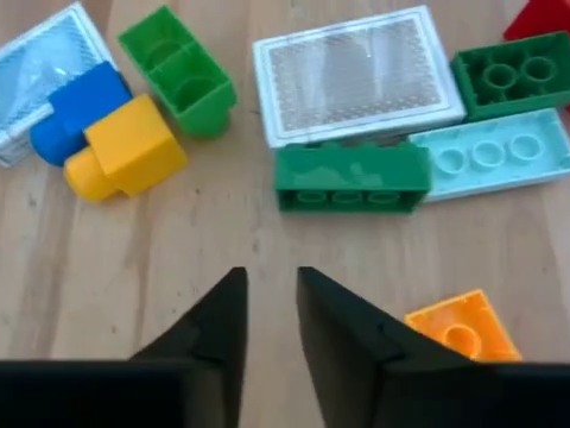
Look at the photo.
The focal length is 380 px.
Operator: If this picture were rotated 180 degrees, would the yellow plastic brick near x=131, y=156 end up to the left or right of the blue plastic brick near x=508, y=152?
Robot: right
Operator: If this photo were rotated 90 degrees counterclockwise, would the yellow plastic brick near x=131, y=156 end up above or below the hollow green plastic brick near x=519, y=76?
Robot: below
